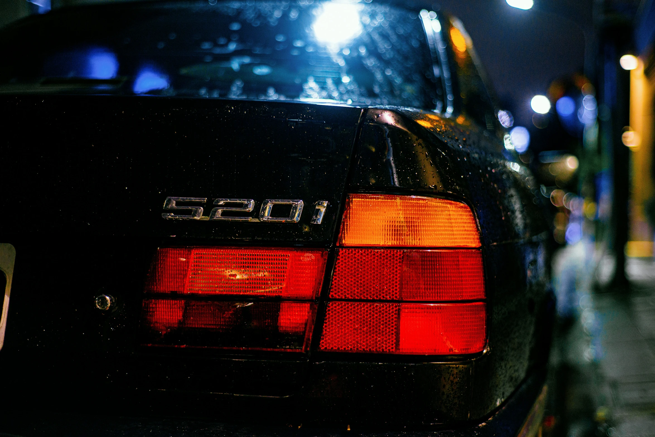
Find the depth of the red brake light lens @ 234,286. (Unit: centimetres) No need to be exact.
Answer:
Roughly 86 centimetres.
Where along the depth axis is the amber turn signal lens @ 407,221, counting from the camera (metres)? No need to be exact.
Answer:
The camera is 0.87 metres from the amber turn signal lens @ 407,221.
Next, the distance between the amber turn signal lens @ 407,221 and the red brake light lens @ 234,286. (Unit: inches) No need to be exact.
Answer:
Best guess: 8 inches.
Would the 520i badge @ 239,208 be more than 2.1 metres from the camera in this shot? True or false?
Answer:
False.
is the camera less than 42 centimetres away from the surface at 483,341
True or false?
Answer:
False.
